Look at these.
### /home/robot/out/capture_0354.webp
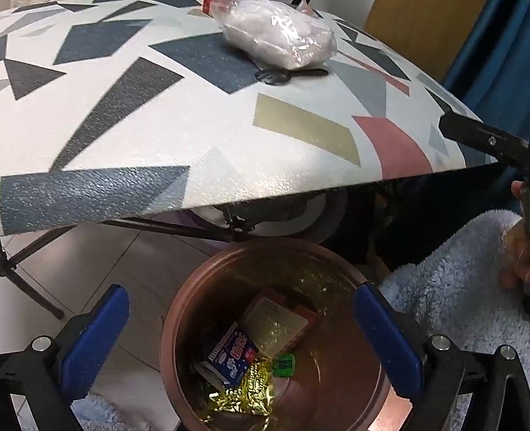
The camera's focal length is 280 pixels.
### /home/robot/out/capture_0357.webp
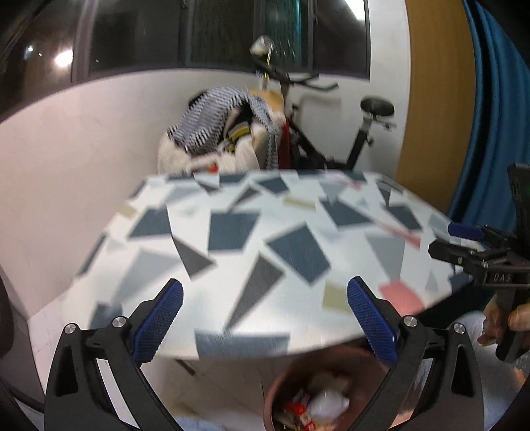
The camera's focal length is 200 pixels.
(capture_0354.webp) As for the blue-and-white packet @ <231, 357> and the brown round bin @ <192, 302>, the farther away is the blue-and-white packet.
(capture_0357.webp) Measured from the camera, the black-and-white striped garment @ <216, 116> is eight hundred sixty-two millimetres away.
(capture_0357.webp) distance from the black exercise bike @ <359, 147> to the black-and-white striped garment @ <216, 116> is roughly eight hundred eight millimetres
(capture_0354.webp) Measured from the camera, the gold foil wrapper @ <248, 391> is four hundred seven millimetres away.
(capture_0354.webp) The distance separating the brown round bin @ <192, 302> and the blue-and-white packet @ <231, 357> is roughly one hundred seventy-four millimetres.
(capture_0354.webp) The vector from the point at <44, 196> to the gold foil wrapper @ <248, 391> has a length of four hundred thirty-five millimetres.
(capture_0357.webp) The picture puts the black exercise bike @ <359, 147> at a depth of one thousand thirty-nine millimetres.
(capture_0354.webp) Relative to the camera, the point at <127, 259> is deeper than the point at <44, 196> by four hundred eighty-one millimetres.
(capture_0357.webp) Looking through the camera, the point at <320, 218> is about four hundred fifty-two millimetres away.
